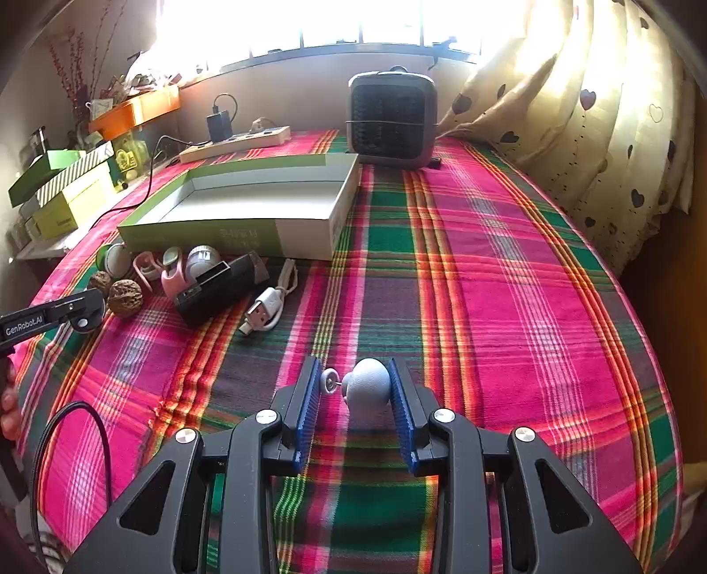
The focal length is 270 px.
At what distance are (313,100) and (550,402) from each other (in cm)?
69.3

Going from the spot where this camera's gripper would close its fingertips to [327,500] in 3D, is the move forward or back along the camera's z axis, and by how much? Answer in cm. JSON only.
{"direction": "back", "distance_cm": 3.8}

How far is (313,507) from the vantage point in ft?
0.290

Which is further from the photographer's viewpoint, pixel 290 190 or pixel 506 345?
pixel 290 190

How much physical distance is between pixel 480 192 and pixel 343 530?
341 millimetres

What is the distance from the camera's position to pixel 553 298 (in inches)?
6.51

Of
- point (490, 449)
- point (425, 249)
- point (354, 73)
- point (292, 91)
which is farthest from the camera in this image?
point (292, 91)

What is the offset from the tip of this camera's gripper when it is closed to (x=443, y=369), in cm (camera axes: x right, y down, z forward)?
(4.8, 0.2, 0.5)

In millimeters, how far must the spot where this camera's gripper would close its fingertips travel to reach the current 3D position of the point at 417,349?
39

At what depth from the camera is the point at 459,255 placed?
19.9 centimetres

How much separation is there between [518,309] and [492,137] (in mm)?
487

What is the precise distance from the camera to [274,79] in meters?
0.485

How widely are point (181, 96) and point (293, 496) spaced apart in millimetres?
881

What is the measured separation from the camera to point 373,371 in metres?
0.104

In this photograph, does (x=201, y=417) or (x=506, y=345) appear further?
(x=506, y=345)

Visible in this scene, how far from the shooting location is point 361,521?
8.3 centimetres

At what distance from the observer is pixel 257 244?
0.194 metres

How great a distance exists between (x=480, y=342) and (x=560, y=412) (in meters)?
0.066

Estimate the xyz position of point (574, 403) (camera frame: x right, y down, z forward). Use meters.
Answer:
(0.128, 0.061, 0.108)

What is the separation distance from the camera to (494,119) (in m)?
0.403

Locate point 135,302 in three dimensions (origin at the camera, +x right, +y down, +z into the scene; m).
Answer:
(-0.165, 0.004, 0.160)

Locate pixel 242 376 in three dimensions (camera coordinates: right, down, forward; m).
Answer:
(-0.059, 0.044, 0.135)

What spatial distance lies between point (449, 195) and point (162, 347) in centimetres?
30.3

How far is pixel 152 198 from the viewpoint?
246mm

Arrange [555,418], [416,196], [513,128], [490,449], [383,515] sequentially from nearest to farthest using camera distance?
1. [490,449]
2. [383,515]
3. [555,418]
4. [416,196]
5. [513,128]

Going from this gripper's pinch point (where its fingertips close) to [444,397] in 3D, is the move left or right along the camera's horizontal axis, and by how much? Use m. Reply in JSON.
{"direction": "right", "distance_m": 0.045}

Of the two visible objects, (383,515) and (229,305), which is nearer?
(383,515)
